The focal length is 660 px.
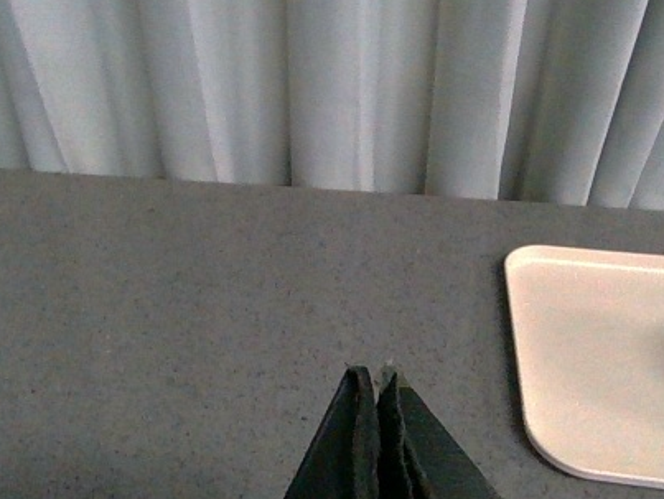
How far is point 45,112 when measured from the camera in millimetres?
612

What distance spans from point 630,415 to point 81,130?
1.758ft

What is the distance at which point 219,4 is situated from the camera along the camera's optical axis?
566mm

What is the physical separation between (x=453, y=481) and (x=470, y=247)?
1.663 ft

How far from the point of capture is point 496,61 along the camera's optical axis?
551mm

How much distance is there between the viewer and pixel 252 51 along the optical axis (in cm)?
60.0

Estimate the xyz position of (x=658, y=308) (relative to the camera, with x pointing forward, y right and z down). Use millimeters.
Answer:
(496, 243, 44)

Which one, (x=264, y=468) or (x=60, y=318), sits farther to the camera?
(x=60, y=318)

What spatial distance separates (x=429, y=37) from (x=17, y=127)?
415 mm

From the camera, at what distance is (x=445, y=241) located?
1.892ft

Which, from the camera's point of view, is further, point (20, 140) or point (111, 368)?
point (20, 140)

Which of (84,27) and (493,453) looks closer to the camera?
(493,453)

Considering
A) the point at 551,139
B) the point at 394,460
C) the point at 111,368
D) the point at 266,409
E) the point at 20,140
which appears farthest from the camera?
the point at 20,140

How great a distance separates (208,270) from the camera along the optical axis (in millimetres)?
531

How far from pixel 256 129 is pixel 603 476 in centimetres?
43.9

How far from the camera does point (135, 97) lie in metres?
0.634

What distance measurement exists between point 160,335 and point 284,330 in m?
0.087

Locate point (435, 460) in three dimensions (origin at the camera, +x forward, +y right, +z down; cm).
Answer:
(7.7, 1.2, 2.5)

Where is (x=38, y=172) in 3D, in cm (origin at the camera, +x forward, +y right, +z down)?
(68.2, -31.0, -8.2)

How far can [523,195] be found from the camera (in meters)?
0.666

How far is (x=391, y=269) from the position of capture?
53.6 centimetres

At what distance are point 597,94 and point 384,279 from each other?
240mm

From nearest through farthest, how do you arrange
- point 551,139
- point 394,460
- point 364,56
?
point 394,460 → point 364,56 → point 551,139
